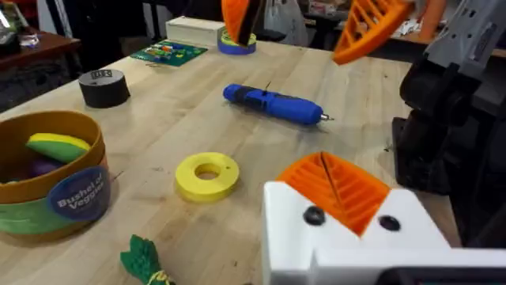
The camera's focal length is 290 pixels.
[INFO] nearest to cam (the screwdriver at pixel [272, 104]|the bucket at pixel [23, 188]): bucket
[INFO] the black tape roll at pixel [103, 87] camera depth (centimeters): 55.2
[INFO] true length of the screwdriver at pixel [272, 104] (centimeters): 22.7
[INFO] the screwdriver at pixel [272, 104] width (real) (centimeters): 4.5
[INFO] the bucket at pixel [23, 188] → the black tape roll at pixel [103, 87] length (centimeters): 33.4
